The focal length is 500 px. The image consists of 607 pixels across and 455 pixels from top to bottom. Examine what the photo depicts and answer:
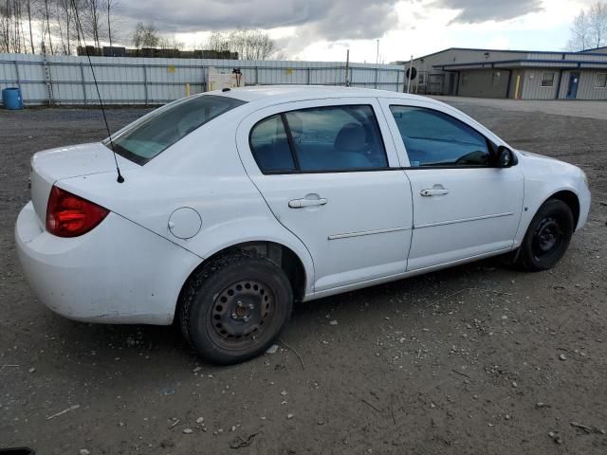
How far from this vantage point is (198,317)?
9.48ft

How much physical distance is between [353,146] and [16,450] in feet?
8.44

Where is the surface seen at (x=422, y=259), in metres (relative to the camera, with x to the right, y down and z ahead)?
(0.90, 0.24, 3.79)

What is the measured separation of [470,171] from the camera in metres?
3.88

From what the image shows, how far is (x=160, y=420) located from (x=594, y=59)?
51.3 m

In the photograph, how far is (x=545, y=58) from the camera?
1670 inches

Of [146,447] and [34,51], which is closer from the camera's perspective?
[146,447]

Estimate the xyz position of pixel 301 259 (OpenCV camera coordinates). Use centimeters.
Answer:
(-2, 20, 319)

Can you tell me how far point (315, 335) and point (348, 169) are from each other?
3.91ft

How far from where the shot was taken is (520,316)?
385 cm

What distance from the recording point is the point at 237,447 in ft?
8.07

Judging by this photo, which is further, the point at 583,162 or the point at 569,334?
the point at 583,162

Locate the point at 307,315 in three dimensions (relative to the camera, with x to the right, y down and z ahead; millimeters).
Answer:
(33, 676, 3857)

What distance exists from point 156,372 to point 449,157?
2596 millimetres

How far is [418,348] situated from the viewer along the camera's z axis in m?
3.38

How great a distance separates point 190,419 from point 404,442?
112 centimetres

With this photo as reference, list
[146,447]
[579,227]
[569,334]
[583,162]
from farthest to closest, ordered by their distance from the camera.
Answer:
[583,162] → [579,227] → [569,334] → [146,447]

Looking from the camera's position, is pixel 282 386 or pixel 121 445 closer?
pixel 121 445

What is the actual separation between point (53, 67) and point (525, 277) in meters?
25.3

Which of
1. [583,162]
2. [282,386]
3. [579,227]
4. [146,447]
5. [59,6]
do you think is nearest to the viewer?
[146,447]

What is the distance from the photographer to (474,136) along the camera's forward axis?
4.02 meters

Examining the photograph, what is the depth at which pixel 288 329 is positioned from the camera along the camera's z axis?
3623 millimetres

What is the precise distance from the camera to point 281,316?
10.5 feet
